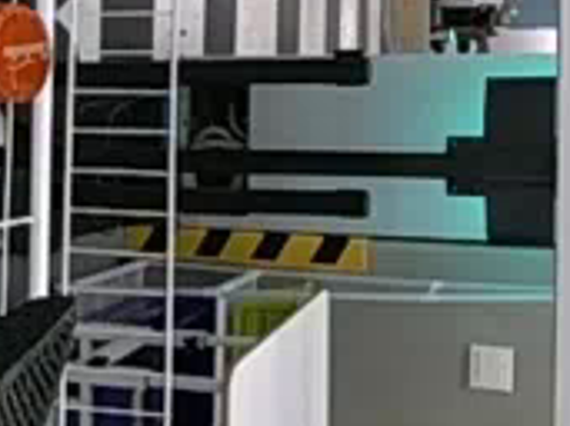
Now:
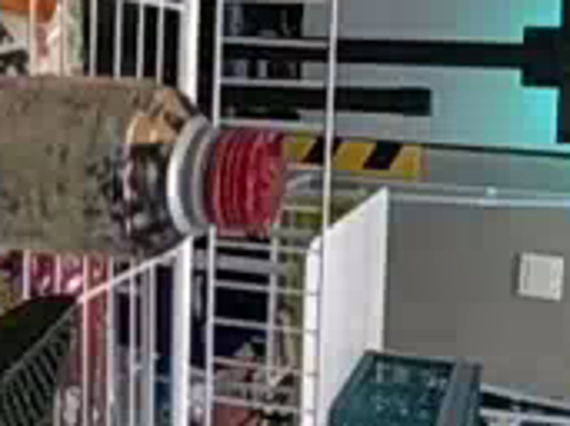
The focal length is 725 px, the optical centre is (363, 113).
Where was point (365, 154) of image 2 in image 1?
[313, 248]
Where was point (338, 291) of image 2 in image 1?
[271, 406]
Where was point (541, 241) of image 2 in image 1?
[489, 334]
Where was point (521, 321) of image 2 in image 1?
[474, 414]
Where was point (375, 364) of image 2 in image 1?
out of view
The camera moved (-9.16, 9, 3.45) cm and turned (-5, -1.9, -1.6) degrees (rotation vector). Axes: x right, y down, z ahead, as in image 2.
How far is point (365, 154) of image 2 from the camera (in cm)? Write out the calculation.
Match in image 1: (313, 248)
Lens distortion: small
Corrected for the turn = (313, 248) rotated by (5, 1.9, 1.6) degrees = (335, 182)
Disparity in x = 335 - 365 = -30 px
Pixels from centre = 335 - 363 = -28 px
Depth = (focal length × move right - pixels from centre × move ahead) / disparity = (725 × (-9.16) - (-28) × 3.45) / (-30) = (-6641 - (-96.6)) / (-30) = -6544.4 / (-30) = 218.1 cm
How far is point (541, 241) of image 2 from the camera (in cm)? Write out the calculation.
Match in image 1: (489, 334)
Lens distortion: small
Corrected for the turn = (489, 334) rotated by (5, 1.9, 1.6) degrees = (506, 271)
Disparity in x = 506 - 541 = -35 px
Pixels from centre = 506 - 363 = 143 px
Depth = (focal length × move right - pixels from centre × move ahead) / disparity = (725 × (-9.16) - 143 × 3.45) / (-35) = (-6641 - 493.35) / (-35) = -7134.35 / (-35) = 203.8 cm
